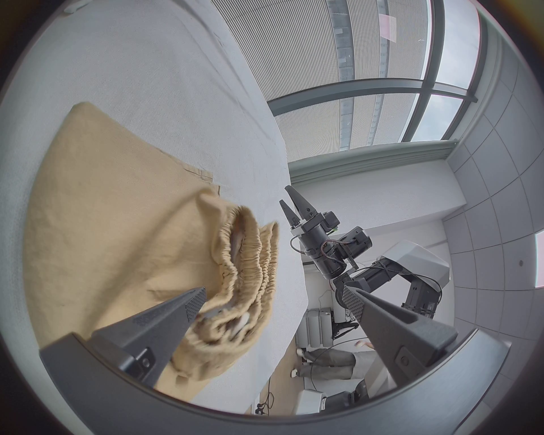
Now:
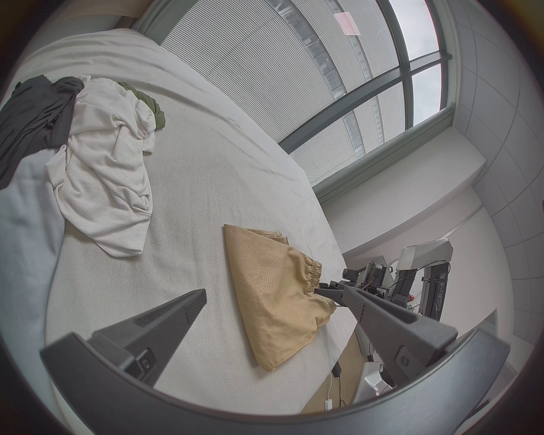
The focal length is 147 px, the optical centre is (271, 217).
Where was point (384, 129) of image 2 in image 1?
[377, 131]
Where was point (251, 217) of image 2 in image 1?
[163, 127]
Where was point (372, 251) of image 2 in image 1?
hidden
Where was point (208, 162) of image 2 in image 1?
[139, 35]
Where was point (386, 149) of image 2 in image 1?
[372, 151]
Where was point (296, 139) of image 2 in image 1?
[285, 104]
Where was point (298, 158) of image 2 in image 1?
[280, 125]
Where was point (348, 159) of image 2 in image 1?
[331, 147]
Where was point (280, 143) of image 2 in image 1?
[268, 101]
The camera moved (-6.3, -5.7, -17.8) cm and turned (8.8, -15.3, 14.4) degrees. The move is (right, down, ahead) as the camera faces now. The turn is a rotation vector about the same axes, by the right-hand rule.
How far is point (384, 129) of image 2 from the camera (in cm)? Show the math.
Same point in image 1: (377, 131)
Lens distortion: too large to triangulate
Depth by eye: about 128.2 cm
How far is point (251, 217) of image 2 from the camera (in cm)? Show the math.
Same point in image 1: (163, 127)
Lens distortion: too large to triangulate
Depth by eye: about 36.3 cm
